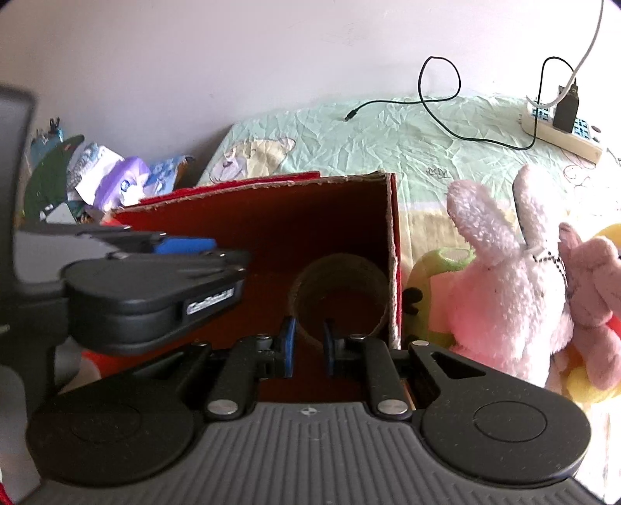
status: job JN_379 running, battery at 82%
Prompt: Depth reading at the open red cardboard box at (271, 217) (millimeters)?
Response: 226 mm

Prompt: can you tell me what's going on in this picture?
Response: a black gripper is facing an open red cardboard box with a roll of tape in it, with plush toys on the right and some packets and other clutter on the left.

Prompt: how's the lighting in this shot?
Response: it's bright on the right side and washed out around the plush toys, while the inside of the box is dark.

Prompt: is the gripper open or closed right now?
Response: it's open

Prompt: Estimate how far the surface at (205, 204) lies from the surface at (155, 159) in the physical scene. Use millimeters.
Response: 614 mm

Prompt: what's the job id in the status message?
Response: JN_379

